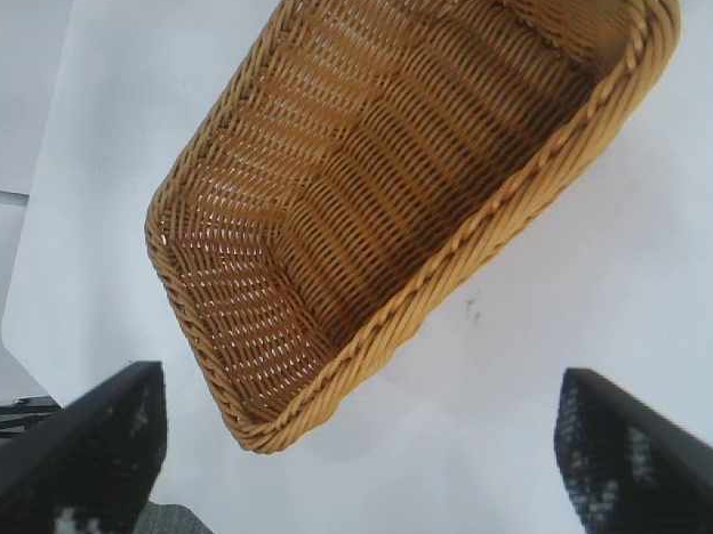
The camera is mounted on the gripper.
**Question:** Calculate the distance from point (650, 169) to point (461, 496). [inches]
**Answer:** ~7.3 in.

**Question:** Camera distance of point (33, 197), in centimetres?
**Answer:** ~63.6 cm.

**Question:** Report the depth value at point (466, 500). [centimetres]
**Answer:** ~30.5 cm.

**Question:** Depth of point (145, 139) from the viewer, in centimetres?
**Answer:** ~51.8 cm.

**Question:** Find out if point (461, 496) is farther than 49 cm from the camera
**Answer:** Nope.

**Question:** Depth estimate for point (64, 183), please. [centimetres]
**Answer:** ~59.8 cm.

